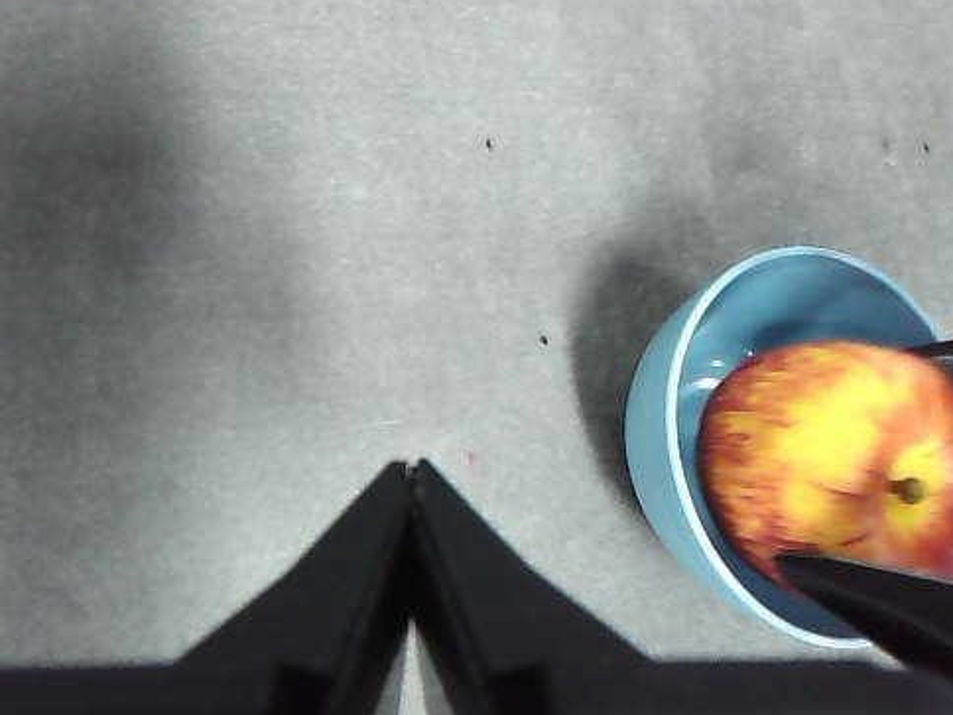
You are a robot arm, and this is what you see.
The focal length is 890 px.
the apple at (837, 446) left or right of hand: right
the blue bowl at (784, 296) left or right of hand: right
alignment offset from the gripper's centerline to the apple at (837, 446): right by 5 in and down by 2 in
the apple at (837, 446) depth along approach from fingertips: 4 in
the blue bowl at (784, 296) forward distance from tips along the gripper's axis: 7 in
